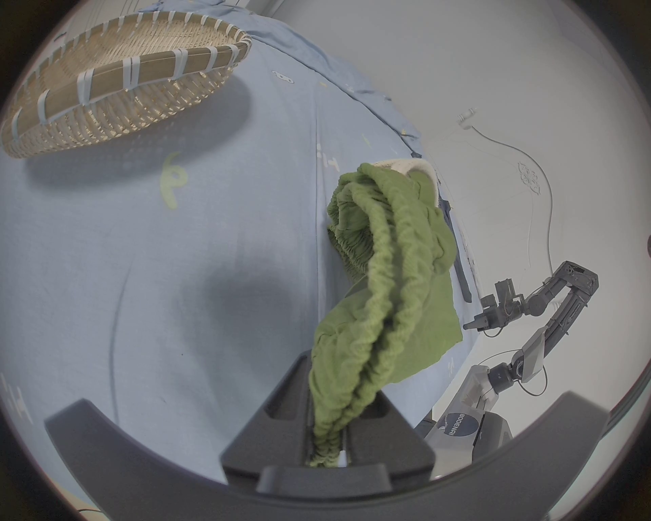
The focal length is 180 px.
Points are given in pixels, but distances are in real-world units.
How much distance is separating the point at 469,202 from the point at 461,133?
0.580 metres

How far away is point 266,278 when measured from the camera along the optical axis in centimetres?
12.5

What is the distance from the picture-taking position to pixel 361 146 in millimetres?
330

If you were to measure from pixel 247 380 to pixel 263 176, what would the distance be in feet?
0.542

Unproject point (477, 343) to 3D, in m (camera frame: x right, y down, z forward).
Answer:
(0.630, 0.342, 0.543)

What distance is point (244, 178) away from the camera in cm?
13.7

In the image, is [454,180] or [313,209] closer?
[313,209]

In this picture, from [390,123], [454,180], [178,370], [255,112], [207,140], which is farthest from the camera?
[454,180]

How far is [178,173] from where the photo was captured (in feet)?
0.329

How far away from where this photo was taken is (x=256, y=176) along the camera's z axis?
0.477ft

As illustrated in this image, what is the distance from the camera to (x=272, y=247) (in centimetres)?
13.6

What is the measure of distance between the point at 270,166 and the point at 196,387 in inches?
7.44

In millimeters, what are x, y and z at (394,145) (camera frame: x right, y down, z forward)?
(258, -433, 557)

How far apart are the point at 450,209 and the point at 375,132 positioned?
23.62 inches

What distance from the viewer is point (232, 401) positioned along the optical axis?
0.267ft

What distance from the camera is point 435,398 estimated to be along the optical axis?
222 mm

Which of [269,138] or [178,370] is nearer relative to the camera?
[178,370]

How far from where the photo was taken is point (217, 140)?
12.8cm

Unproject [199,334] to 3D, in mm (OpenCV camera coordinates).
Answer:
(-74, 43, 85)

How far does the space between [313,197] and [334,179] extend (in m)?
0.060

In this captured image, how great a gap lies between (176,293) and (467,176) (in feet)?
4.651

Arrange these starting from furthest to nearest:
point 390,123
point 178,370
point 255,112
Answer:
1. point 390,123
2. point 255,112
3. point 178,370

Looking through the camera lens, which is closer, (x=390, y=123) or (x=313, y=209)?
(x=313, y=209)
